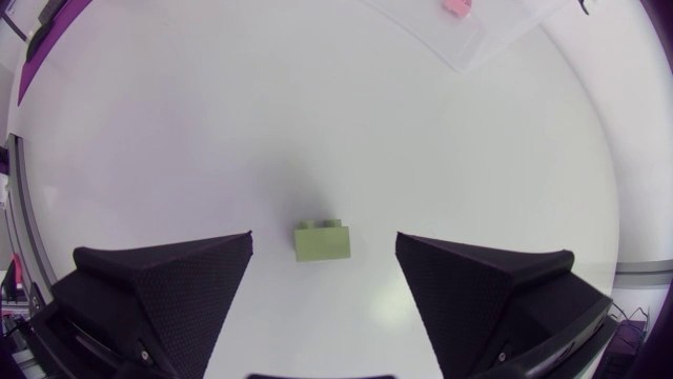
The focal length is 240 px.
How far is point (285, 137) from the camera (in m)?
0.17
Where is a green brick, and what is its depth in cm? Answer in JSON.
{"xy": [321, 241], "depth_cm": 12.9}
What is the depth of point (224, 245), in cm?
8.3
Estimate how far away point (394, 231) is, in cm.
16.8
